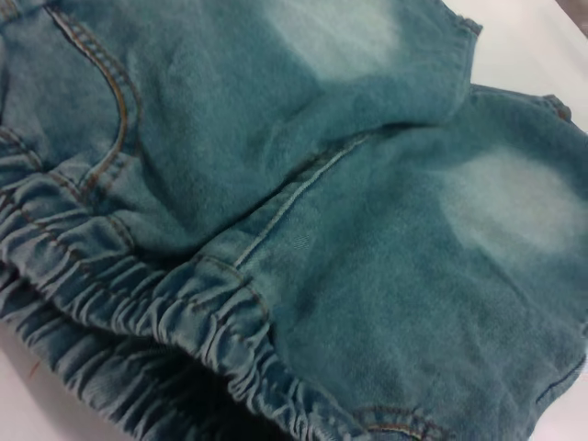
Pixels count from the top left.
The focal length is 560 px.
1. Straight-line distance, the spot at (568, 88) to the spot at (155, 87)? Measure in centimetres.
The distance is about 50.4cm.
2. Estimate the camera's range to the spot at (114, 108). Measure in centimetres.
Close to 26.5cm.
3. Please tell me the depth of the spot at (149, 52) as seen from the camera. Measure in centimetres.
Estimated at 28.6cm.
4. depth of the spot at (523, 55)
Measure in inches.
The spot at (523, 55) sits about 23.3in away.
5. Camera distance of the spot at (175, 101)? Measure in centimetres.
Looks like 27.7cm.
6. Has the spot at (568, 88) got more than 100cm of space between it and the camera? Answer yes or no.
no
